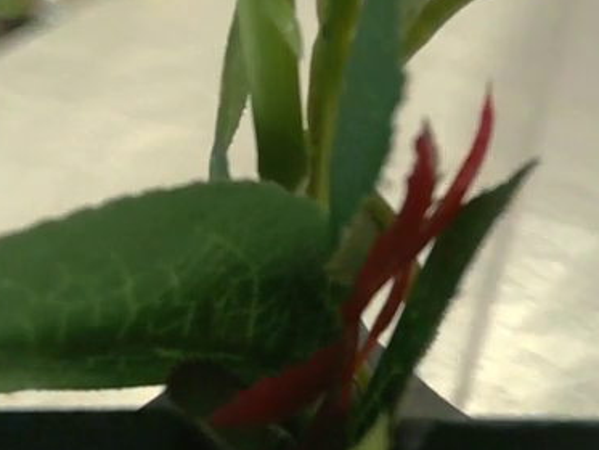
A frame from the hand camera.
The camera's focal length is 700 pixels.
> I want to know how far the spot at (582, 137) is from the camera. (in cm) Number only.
26
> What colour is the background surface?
It is a pale cream or off-white colour.
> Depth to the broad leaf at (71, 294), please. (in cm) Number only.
8
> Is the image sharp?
No, the image is rather soft and blurry.
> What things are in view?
There are several green leaves and stems, some thin red leaf-like pieces, a pale surface behind them and dark shapes along the bottom edge.
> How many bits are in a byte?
Eight bits
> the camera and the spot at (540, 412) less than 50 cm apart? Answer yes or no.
yes
